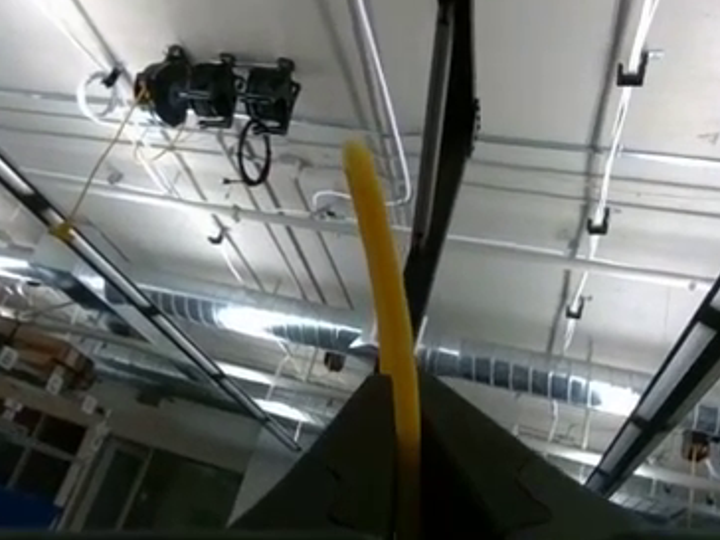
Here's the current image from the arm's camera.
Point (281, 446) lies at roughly 6.1m from the camera.
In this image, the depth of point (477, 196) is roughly 3.2m.
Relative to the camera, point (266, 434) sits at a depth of 6.1m.
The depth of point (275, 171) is 3.4m.
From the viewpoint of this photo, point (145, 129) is 3.3m away.
